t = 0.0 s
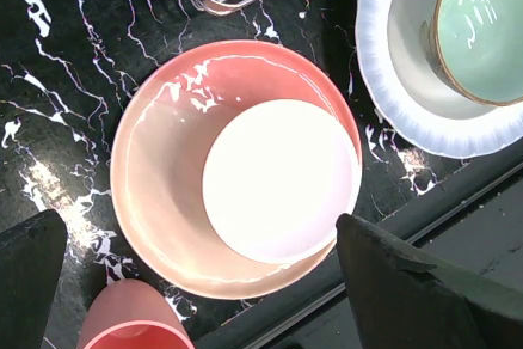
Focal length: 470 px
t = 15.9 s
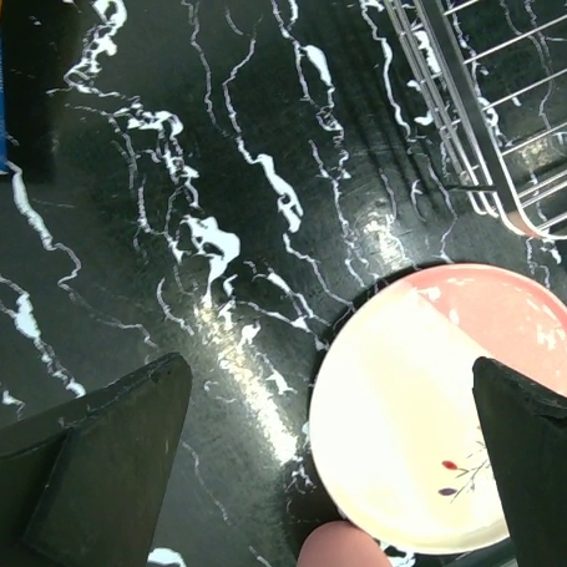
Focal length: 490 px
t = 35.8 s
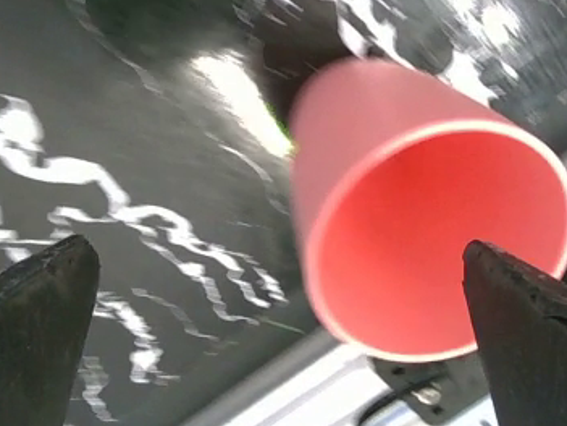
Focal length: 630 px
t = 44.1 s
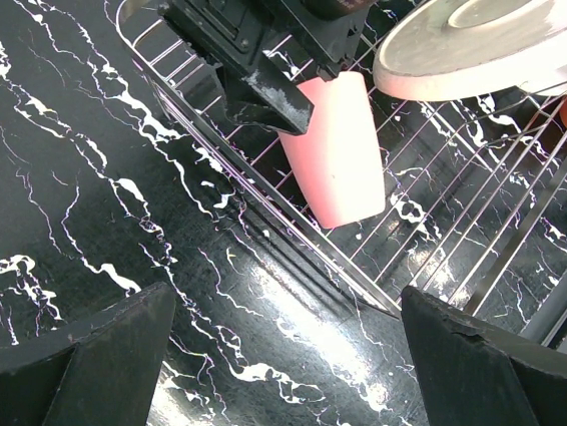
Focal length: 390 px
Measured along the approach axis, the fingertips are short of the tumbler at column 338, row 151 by 0.15 m.
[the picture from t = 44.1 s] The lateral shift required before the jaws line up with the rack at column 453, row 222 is 0.17 m to the right.
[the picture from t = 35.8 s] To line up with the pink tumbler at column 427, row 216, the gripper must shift right.
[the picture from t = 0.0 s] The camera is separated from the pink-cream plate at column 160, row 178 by 0.36 m.
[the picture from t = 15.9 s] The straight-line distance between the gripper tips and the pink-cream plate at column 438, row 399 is 0.21 m.
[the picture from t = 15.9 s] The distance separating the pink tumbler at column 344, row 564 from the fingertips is 0.19 m.
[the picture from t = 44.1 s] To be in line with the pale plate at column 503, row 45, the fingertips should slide 0.13 m to the right.
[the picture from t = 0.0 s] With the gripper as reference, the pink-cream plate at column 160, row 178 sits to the left.
